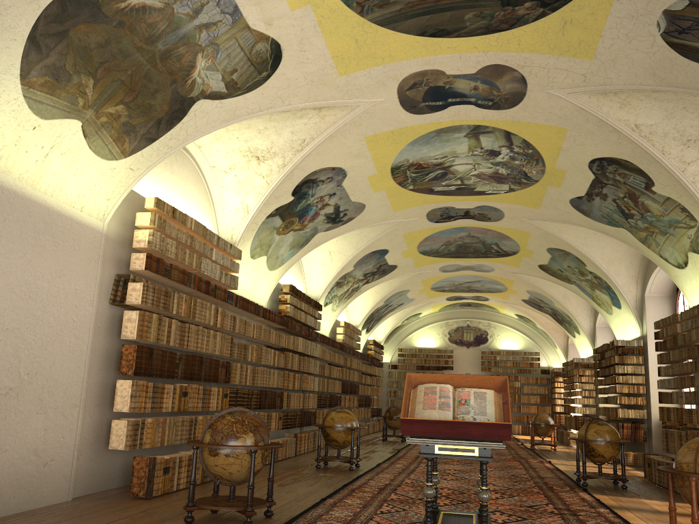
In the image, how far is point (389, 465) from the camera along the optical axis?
1501cm

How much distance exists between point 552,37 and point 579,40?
1.34 feet

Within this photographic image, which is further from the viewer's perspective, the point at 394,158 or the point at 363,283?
the point at 363,283

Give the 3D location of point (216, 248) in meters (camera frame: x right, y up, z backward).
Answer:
(-2.81, 0.53, -12.72)

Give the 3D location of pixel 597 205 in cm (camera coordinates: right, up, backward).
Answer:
(631, 174, -1539)

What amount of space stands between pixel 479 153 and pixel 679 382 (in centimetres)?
679

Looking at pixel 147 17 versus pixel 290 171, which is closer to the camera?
pixel 147 17

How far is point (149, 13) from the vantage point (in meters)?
7.77

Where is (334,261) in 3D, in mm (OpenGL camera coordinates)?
(-532, 431, -20973)

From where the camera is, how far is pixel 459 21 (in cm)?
951

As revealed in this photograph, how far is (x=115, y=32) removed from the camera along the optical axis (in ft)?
25.2

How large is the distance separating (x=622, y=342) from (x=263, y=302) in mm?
11366

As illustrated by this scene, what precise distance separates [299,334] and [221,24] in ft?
38.8

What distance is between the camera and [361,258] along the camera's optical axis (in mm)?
21441

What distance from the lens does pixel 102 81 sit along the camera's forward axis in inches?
320

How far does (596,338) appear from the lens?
87.8ft

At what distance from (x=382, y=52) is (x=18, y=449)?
8.08 meters

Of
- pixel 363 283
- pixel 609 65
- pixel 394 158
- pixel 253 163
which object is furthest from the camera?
pixel 363 283

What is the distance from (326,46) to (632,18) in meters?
4.55

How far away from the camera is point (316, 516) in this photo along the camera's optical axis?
8247 mm

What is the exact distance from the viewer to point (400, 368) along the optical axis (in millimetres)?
37199

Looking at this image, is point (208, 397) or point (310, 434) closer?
point (208, 397)

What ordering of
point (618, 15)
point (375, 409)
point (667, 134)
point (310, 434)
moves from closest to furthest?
point (618, 15) → point (667, 134) → point (310, 434) → point (375, 409)
